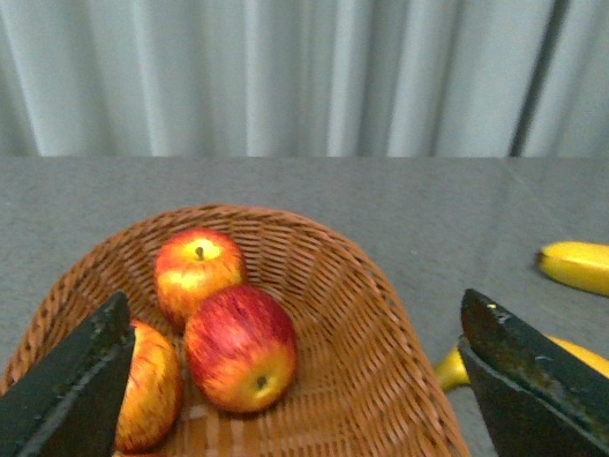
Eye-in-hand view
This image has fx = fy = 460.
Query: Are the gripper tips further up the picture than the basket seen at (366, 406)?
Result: Yes.
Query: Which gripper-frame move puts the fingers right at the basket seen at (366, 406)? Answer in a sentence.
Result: From the current fingertip position, the basket seen at (366, 406) is reached by moving 2.6 inches to the right, 7.1 inches down and 4.0 inches forward.
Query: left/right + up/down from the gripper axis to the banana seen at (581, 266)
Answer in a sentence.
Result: In the end effector's frame, pointing the fingers straight at the banana seen at (581, 266) calls for a shift of 10.9 inches to the right and 6.7 inches down.
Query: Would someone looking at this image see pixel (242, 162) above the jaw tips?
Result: Yes.
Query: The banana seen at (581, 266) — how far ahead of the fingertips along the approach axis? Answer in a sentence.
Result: In the pointing direction, the distance still to close between the jaws and the banana seen at (581, 266) is 8.9 inches.
